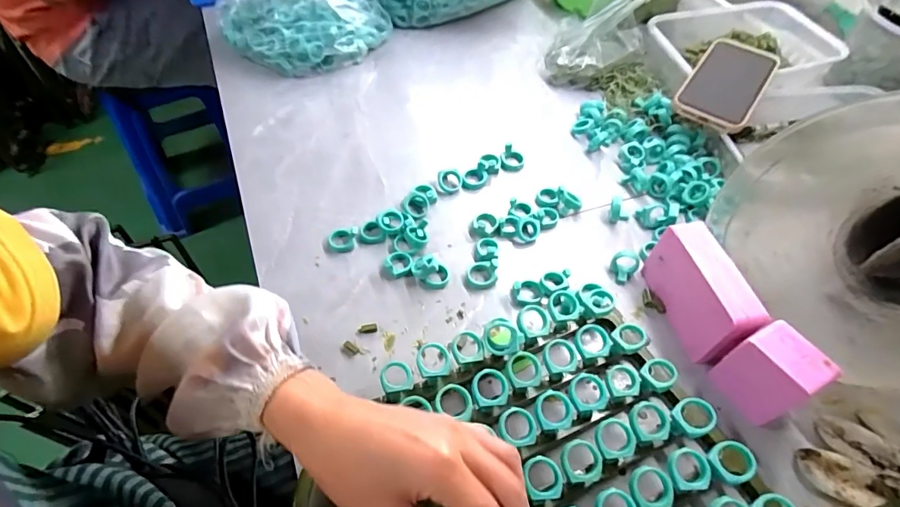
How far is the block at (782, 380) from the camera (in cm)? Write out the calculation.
Edges: (730, 406), (811, 343)
Real span ≈ 8.2 cm
Span in pixels = √((811 − 730)² + (406 − 343)²) = 103 px
Focal length ≈ 470 px
Distance from the camera = focal length × real span / span in pixels = 470 × 8.2 / 103 = 37.4 cm
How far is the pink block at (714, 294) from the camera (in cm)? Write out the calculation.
Edges: (661, 235), (736, 345)
Real span ≈ 11.9 cm
Span in pixels = √((736 − 661)² + (345 − 235)²) = 133 px
Distance from the camera = focal length × real span / span in pixels = 470 × 11.9 / 133 = 42.1 cm
